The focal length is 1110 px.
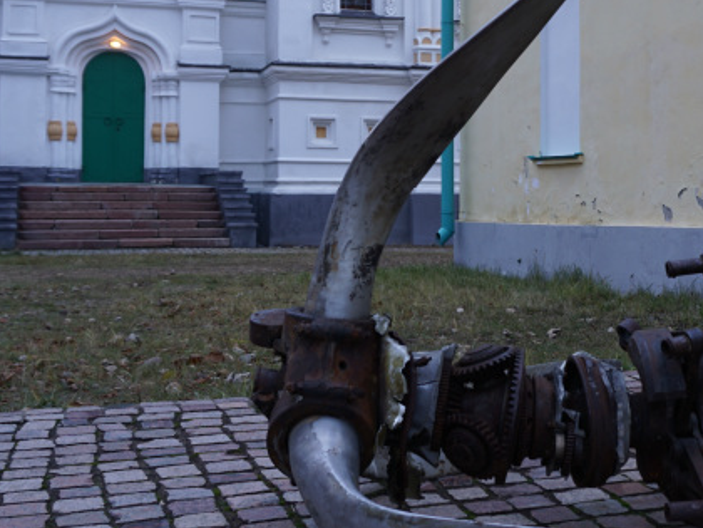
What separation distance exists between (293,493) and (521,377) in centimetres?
116

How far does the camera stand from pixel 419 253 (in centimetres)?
1740

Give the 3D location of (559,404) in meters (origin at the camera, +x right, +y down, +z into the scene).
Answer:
(0.55, 0.37, 2.94)

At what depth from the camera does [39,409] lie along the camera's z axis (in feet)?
17.6

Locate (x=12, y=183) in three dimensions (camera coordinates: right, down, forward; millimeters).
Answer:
(-6232, -1544, 21997)

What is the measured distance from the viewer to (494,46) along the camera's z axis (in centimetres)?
267

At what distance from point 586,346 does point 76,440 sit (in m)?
2.97

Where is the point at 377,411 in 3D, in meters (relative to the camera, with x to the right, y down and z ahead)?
(0.07, 0.38, 2.91)

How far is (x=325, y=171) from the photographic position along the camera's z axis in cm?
2261

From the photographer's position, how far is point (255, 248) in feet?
66.8

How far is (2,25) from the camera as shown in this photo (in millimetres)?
23135

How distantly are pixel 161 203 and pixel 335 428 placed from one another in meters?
19.6

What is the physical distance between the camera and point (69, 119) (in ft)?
75.2

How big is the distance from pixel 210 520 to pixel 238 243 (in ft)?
58.1

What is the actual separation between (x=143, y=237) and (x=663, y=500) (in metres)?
17.7

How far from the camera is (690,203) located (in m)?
8.07

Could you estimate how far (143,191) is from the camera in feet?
73.4

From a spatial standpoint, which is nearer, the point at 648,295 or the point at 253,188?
the point at 648,295

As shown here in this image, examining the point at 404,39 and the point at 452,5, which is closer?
the point at 452,5

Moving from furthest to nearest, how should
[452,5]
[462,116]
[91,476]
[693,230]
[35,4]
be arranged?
[35,4] > [452,5] > [693,230] > [91,476] > [462,116]

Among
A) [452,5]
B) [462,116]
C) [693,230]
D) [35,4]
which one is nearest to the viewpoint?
[462,116]

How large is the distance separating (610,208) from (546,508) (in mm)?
6132

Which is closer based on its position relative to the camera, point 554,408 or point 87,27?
point 554,408
